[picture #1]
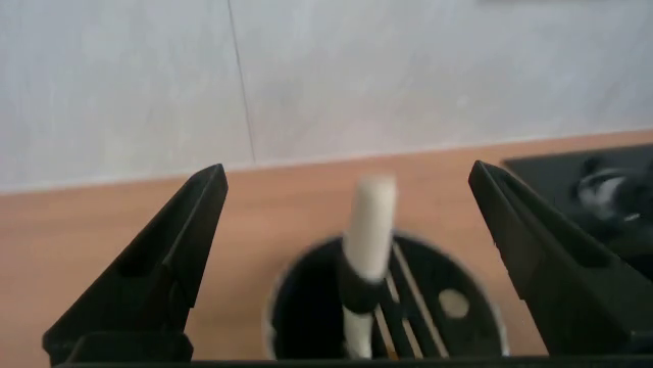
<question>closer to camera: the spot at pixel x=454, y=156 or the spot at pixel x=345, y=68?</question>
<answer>the spot at pixel x=345, y=68</answer>
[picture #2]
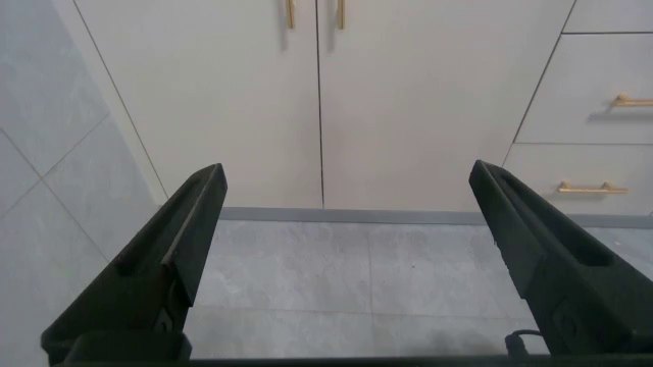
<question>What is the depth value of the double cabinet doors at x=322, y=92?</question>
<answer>25.0 inches</answer>
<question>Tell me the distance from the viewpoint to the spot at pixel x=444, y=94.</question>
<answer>24.8 inches</answer>
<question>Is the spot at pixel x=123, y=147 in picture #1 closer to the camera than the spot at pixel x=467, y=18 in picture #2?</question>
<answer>no</answer>
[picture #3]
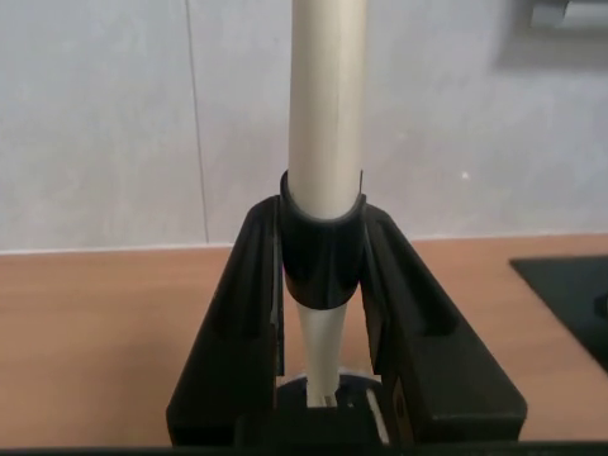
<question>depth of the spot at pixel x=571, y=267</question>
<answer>28.1 inches</answer>
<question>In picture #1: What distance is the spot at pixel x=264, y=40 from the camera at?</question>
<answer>21.6 inches</answer>
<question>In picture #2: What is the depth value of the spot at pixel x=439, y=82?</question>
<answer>24.0 inches</answer>
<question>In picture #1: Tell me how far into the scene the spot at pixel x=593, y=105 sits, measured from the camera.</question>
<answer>30.4 inches</answer>
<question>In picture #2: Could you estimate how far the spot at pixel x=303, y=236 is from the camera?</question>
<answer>37.7 inches</answer>
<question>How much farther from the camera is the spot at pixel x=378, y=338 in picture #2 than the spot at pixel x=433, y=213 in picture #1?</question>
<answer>6.4 inches</answer>
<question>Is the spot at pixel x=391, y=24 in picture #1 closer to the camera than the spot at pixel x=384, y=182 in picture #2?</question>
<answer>yes</answer>
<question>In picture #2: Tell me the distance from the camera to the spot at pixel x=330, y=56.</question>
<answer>22.9 inches</answer>
